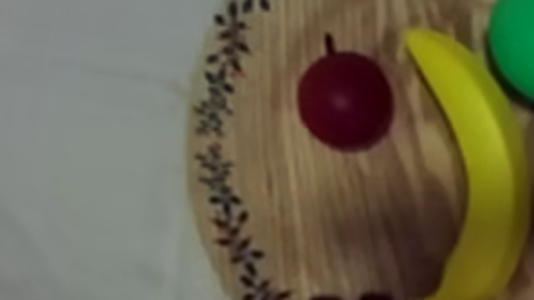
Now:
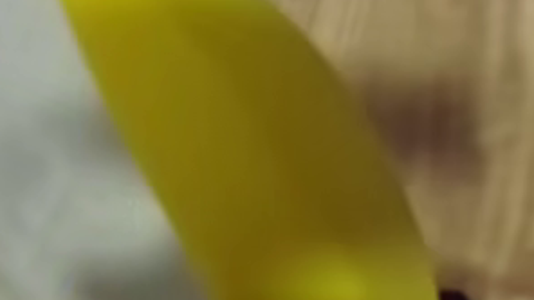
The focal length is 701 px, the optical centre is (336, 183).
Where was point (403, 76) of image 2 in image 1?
[357, 224]
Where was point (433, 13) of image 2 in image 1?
[361, 172]
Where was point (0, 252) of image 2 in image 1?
out of view
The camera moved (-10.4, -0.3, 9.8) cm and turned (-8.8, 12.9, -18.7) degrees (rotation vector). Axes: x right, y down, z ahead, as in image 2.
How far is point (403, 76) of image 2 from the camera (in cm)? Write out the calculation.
Match in image 1: (357, 224)
Lens distortion: small
Corrected for the turn = (357, 224) rotated by (8.8, -12.9, 18.7) degrees = (203, 96)
Parallax in x = 203 - 403 = -200 px
Pixels from centre = 203 - 336 = -133 px
Depth = (focal length * move right - pixels from centre * move ahead) / parallax = (701 * (-10.4) - (-133) * 9.8) / (-200) = (-7290.4 - (-1303.4)) / (-200) = -5987 / (-200) = 29.9 cm
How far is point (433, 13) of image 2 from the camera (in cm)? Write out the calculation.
Match in image 1: (361, 172)
Lens distortion: small
Corrected for the turn = (361, 172) rotated by (8.8, -12.9, 18.7) degrees = (224, 46)
Parallax in x = 224 - 433 = -209 px
Pixels from centre = 224 - 336 = -112 px
Depth = (focal length * move right - pixels from centre * move ahead) / parallax = (701 * (-10.4) - (-112) * 9.8) / (-209) = (-7290.4 - (-1097.6)) / (-209) = -6192.8 / (-209) = 29.6 cm
